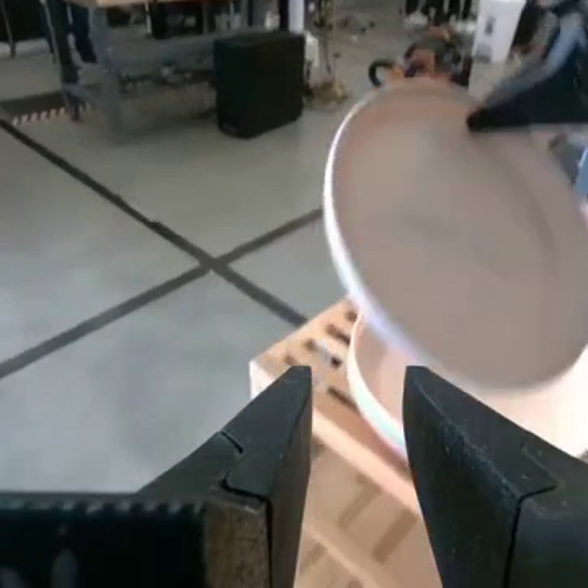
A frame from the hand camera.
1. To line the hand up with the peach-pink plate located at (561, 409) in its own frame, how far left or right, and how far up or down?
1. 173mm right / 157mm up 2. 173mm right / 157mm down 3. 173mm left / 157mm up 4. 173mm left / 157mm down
2
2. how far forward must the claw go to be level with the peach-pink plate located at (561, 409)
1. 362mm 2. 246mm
2
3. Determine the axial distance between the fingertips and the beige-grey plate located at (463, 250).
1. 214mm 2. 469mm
1
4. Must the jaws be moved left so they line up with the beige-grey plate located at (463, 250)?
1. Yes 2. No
2
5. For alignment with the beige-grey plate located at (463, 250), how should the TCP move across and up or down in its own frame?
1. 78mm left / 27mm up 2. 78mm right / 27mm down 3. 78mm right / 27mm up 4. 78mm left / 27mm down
2
